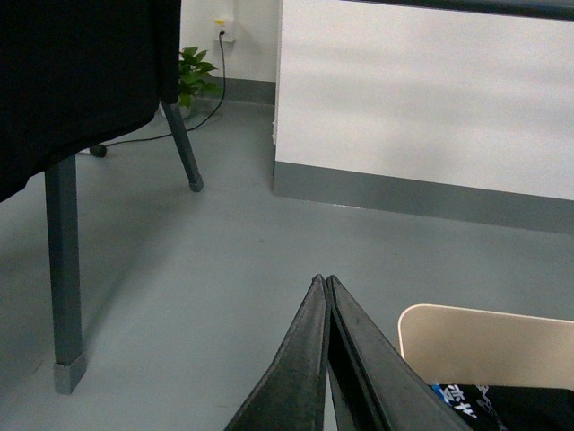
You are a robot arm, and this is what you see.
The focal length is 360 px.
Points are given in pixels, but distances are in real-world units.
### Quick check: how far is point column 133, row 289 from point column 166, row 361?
21.0 cm

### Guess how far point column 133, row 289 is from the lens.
80.6 cm

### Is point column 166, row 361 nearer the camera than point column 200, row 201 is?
Yes

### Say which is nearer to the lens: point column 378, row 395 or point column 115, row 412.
Point column 378, row 395

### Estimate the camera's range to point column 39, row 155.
35.4 cm

